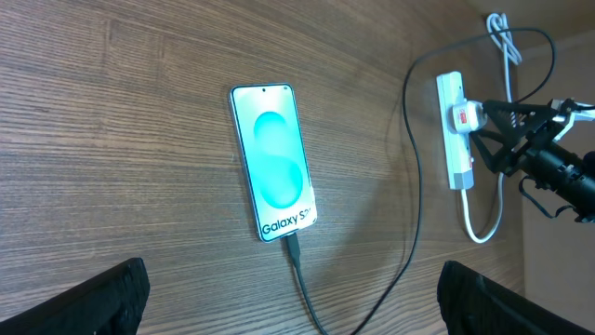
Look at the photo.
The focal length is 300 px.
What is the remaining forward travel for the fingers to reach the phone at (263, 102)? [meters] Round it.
0.21 m
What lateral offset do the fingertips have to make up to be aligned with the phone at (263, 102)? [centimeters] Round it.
Left by 3 cm
